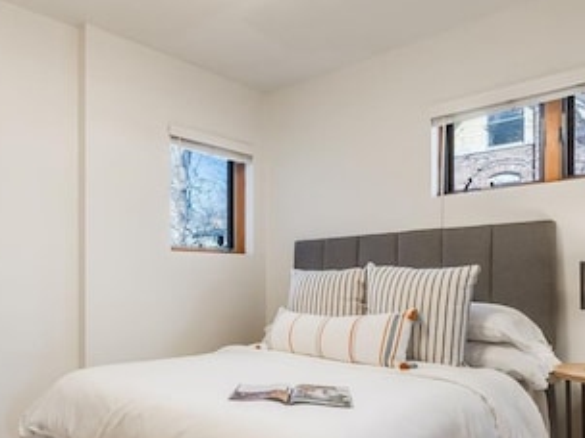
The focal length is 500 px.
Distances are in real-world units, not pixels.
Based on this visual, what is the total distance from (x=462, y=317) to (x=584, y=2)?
1.79 m

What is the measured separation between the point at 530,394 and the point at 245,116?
9.06ft

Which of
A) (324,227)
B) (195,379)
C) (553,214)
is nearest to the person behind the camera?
(195,379)

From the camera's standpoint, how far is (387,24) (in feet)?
11.0

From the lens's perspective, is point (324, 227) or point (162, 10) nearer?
point (162, 10)

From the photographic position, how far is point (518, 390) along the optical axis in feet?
7.42

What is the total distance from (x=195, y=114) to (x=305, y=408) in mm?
2651

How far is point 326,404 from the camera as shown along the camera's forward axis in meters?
1.62

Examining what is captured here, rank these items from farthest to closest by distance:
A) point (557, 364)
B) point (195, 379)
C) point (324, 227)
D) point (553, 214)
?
point (324, 227), point (553, 214), point (557, 364), point (195, 379)

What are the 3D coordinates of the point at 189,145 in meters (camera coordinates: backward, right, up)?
(-3.69, -0.79, 0.54)

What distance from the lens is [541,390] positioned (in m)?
2.64

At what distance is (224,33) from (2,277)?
6.67 feet

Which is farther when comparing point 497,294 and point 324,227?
point 324,227

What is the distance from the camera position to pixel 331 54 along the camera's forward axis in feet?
12.2

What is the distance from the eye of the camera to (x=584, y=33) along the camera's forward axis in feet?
10.1

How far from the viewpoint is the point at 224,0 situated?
292 cm

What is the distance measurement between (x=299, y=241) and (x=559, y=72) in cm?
183

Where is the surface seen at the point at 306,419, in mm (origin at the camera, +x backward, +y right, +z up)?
(-1441, 32, -583)

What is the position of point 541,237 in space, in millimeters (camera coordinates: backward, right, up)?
(-2979, 1250, -118)

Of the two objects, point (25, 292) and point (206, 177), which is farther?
point (206, 177)

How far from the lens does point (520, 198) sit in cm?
317

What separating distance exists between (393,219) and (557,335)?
1.12 meters

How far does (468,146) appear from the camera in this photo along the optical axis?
3494 millimetres
